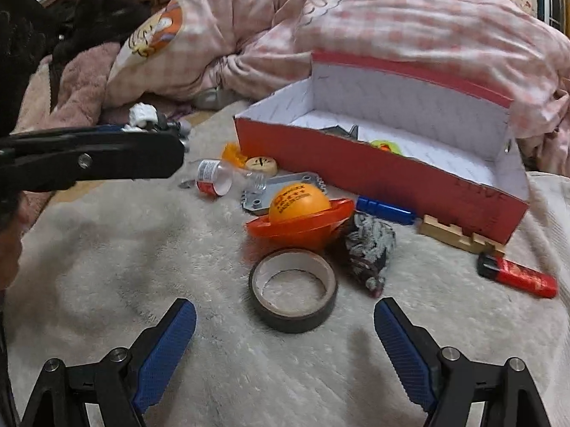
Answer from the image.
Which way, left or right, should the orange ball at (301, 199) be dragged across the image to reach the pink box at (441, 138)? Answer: right
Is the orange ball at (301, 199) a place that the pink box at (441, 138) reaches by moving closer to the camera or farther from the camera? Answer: closer
